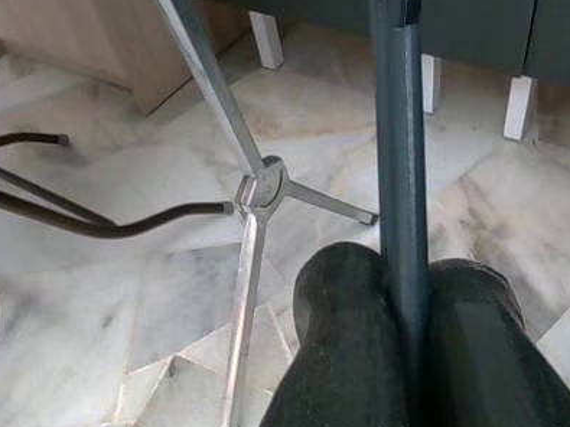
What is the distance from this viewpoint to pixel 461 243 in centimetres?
94.8

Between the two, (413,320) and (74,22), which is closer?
(413,320)

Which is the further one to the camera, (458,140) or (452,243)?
(458,140)

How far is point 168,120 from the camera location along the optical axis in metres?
1.292

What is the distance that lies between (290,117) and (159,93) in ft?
0.980

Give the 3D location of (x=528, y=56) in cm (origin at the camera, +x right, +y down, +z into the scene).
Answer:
(36.5, -23.6, 85.3)

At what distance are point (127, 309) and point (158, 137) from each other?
418 mm

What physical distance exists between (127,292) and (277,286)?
252 millimetres

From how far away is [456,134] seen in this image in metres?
1.113

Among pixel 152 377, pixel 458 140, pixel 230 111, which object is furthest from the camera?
pixel 458 140

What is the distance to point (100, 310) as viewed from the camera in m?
0.990

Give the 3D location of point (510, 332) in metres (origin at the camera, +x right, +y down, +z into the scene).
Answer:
(0.027, 0.014, 0.067)

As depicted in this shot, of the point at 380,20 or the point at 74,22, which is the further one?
the point at 74,22

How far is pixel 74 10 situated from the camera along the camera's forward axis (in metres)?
1.201

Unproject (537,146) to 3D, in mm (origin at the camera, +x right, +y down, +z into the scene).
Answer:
(472, -127, 1056)

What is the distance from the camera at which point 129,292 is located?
100.4cm

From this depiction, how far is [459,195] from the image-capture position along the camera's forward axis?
101.3 centimetres

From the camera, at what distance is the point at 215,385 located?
33.95 inches

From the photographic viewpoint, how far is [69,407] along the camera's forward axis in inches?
34.77

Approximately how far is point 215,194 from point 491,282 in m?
1.055

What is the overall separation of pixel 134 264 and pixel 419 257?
1005mm

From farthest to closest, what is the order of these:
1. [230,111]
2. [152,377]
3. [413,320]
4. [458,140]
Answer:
[458,140]
[152,377]
[230,111]
[413,320]

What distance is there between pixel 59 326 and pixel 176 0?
0.638m
